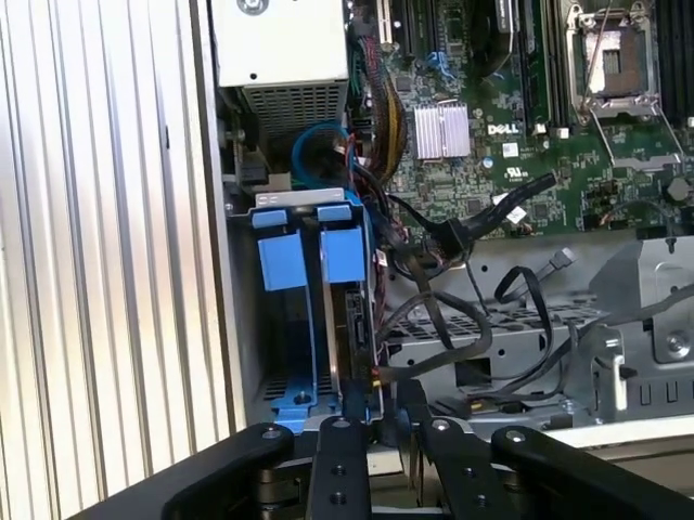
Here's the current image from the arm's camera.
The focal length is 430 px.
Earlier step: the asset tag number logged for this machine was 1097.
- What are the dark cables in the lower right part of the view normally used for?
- They are normally used to carry power or data between parts of a machine.
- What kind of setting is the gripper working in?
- It is working over the open inside of a desktop computer case.
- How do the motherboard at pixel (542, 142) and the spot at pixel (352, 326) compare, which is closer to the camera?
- the spot at pixel (352, 326)
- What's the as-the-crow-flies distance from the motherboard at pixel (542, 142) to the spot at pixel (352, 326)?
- about 25.1 centimetres
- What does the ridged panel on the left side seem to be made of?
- Bare, shiny metal
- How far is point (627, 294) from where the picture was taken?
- about 29.6 centimetres
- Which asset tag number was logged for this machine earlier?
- The asset tag number logged earlier was 1097.
